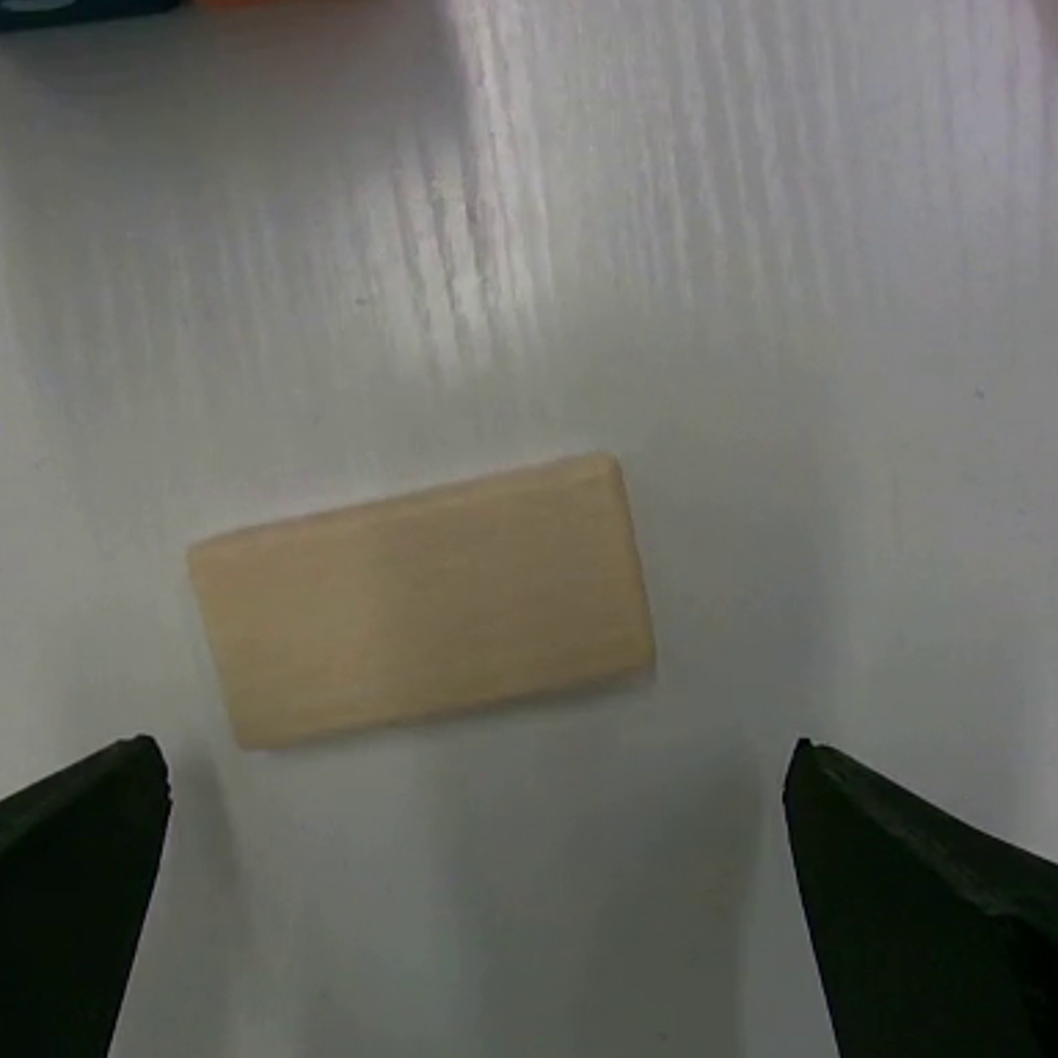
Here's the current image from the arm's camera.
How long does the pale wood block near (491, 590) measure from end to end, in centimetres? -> 5.9
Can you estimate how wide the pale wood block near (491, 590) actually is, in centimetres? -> 3.0
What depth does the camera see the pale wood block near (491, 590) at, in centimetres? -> 14.6
